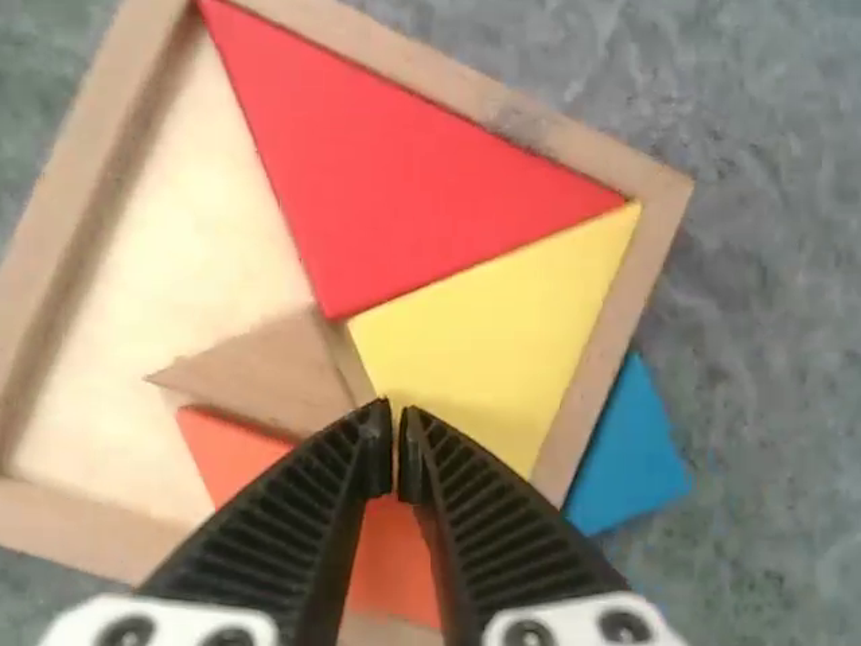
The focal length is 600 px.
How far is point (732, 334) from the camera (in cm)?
14.6
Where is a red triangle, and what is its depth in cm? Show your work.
Pixel: (398, 194)
Endpoints: (316, 292), (414, 94)
Apparent span = sqrt((414 - 316)**2 + (292 - 94)**2) = 221 px
Actual span ~ 4.5 cm
Depth = focal length * actual span / apparent span = 600 * 4.5 / 221 = 12.2 cm
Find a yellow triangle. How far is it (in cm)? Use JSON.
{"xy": [479, 349], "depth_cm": 12.7}
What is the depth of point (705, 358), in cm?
14.5
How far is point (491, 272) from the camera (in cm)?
12.7
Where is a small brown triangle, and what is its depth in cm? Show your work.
Pixel: (273, 376)
Endpoints: (235, 336), (273, 430)
Apparent span = sqrt((273 - 235)**2 + (430 - 336)**2) = 101 px
Actual span ~ 2.1 cm
Depth = focal length * actual span / apparent span = 600 * 2.1 / 101 = 12.5 cm
